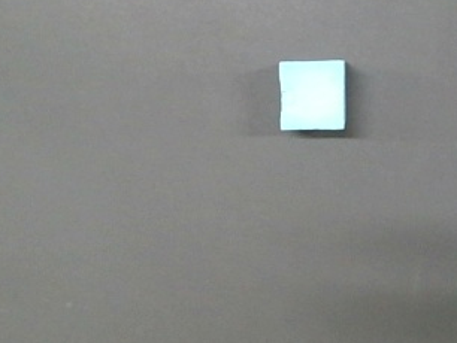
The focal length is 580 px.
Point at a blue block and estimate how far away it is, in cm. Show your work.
Location: (311, 85)
Opposite edges: (312, 61), (312, 130)
Apparent size = 130 - 61 = 69 px
True size ~ 6.2 cm
Depth = focal length * true size / apparent size = 580 * 6.2 / 69 = 52.1 cm
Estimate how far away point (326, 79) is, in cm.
52.2
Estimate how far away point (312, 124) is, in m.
0.529
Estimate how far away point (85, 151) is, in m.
0.606
